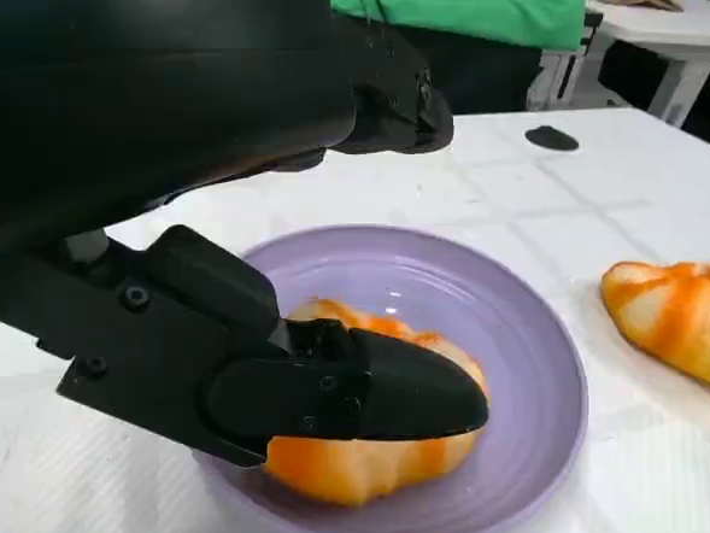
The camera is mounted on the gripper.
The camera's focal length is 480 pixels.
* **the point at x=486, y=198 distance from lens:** 43 cm
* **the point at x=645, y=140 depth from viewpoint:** 58 cm
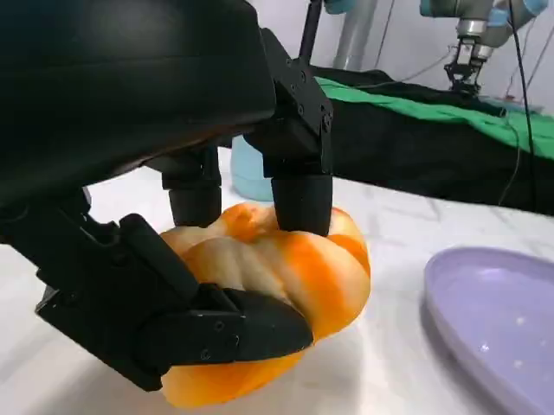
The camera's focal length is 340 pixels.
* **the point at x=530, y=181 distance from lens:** 66 cm
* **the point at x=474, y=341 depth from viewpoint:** 22 cm
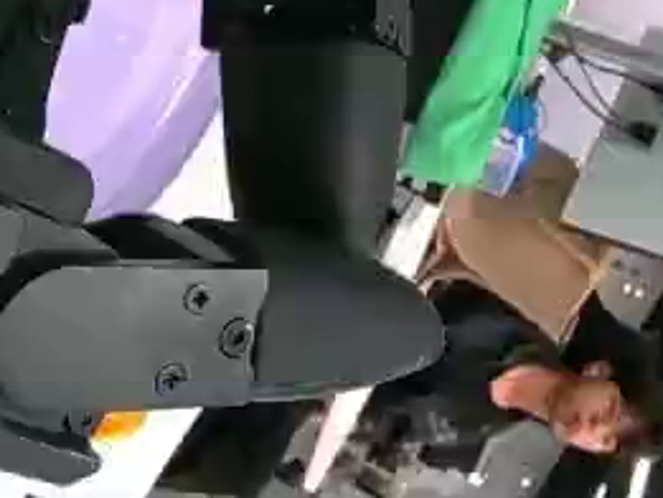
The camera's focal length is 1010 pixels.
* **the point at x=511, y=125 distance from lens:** 142 cm
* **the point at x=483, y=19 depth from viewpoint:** 93 cm
